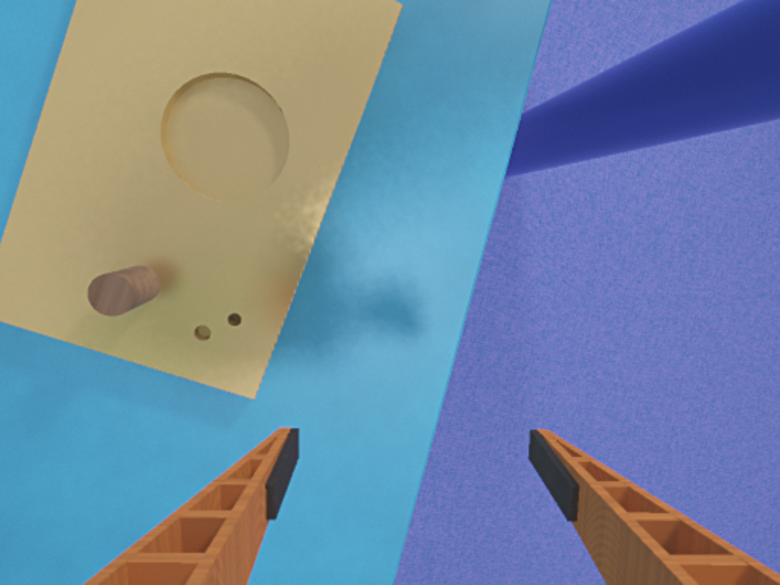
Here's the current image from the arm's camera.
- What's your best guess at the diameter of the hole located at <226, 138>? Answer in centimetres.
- 5.4cm
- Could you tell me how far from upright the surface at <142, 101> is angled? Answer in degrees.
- 90 deg
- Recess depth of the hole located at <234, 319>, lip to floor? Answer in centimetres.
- 1.3cm
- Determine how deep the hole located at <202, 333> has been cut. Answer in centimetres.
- 0.7cm
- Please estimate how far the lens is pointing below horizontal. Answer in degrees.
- 77 deg
